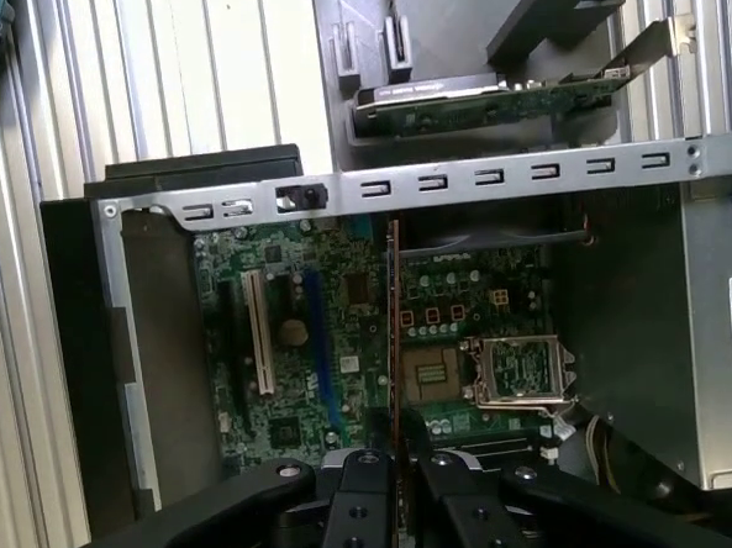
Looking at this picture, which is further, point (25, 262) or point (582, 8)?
point (25, 262)

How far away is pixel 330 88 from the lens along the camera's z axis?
0.346 meters

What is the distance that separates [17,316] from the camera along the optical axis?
1.151 ft

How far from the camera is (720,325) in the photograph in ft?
0.696

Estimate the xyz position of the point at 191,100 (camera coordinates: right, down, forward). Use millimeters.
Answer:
(-125, -124, 346)

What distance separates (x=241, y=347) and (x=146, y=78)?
20.4 cm

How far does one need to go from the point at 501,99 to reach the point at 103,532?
0.292 metres

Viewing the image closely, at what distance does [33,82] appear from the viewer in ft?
1.121

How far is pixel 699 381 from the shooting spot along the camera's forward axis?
8.42 inches

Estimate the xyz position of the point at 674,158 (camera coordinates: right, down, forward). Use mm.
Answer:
(121, -45, 191)

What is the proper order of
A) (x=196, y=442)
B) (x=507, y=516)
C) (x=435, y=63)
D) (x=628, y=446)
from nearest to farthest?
(x=507, y=516) → (x=196, y=442) → (x=435, y=63) → (x=628, y=446)

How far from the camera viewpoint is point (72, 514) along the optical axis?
0.357m

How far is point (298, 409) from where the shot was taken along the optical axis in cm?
35.4

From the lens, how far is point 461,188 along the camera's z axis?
7.43 inches

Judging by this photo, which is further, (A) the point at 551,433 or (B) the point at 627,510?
(A) the point at 551,433

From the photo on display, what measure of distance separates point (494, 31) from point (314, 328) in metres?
0.247

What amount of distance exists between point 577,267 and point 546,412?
105 millimetres

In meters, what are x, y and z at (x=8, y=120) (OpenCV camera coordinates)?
(-0.257, -0.110, 0.343)

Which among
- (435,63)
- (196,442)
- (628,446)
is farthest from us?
(628,446)

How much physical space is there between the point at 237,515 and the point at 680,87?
1.362 ft

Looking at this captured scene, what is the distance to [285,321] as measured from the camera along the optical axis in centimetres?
34.6

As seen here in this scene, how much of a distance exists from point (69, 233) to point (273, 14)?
238 millimetres
